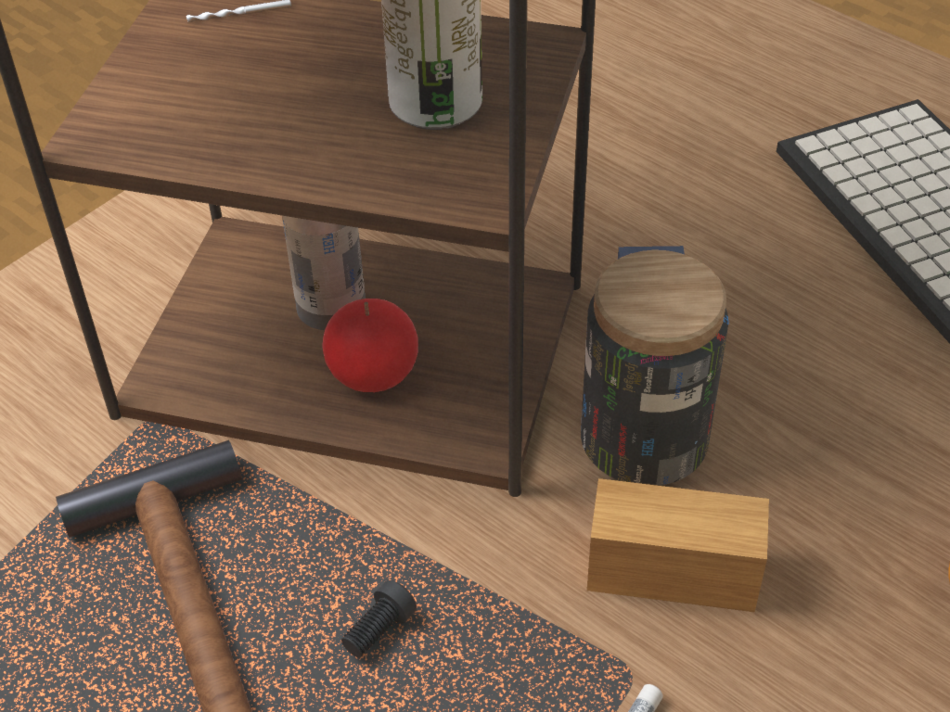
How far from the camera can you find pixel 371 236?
41.83 inches

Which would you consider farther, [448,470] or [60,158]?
[448,470]

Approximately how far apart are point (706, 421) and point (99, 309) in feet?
1.439

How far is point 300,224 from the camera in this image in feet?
2.992

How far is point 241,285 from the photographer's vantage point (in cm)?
101.3

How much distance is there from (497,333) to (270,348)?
6.10 inches

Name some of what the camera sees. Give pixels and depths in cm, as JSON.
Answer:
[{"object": "block", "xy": [678, 545], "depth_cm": 80.5}, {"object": "jar", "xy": [652, 366], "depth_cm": 81.4}]

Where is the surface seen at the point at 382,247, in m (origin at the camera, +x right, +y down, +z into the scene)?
(-0.067, -0.078, 1.036)

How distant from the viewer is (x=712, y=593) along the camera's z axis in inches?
32.71

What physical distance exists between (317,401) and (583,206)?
0.221m

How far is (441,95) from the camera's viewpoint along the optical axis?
77.8 cm

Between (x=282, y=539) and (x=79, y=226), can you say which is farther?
(x=79, y=226)

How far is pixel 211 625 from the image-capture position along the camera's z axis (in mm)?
810

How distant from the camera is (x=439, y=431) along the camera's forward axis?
0.919m

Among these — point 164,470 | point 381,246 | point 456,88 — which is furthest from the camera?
point 381,246

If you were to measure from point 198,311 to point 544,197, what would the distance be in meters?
0.277

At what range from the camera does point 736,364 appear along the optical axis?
0.970 m

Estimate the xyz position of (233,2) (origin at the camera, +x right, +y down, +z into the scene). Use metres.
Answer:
(-0.150, -0.220, 0.889)
